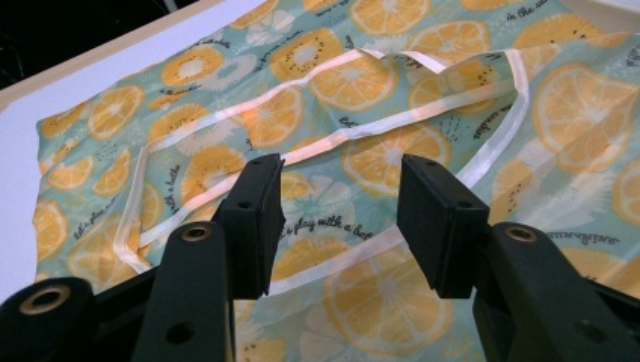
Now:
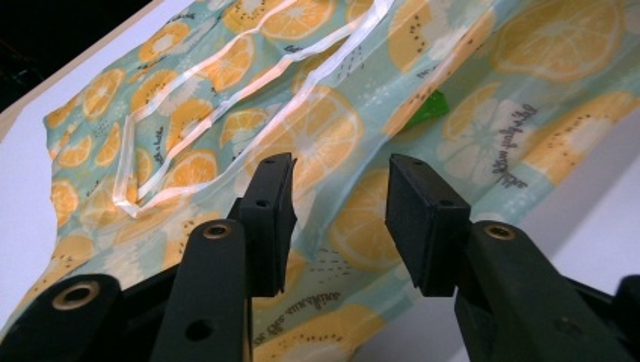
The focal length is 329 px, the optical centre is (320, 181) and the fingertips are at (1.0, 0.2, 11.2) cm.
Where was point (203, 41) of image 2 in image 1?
[244, 83]
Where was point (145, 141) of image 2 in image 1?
[156, 176]
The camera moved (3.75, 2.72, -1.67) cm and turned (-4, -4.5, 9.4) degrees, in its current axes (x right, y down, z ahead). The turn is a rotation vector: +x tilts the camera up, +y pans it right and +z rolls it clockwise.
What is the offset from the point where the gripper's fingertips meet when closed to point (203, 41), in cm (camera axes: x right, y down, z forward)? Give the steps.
Same point in image 1: (244, 83)
Lens distortion: small
Corrected for the turn = (244, 83) rotated by (4, 4.5, -9.4) degrees = (252, 71)
Disparity in x = 252 - 203 = 49 px
Pixels from centre = 252 - 320 = -68 px
Depth = (focal length * move right - pixels from centre * move ahead) / disparity = (329 * 3.75 - (-68) * (-1.67)) / 49 = (1233.75 - 113.56) / 49 = 1120.19 / 49 = 22.9 cm
Right of the camera = (x - centre x) * depth / focal length = (203 - 320) * 22.9 / 329 = -8.1 cm
Down from the camera = (y - centre y) * depth / focal length = (41 - 181) * 22.9 / 329 = -9.7 cm
Offset = (right, down, depth) - fingertips = (-8.1, -9.7, 22.9) - (1.0, 0.2, 11.2) = (-9.1, -9.9, 11.7) cm
If I closed now, would that point be between the fingertips? no
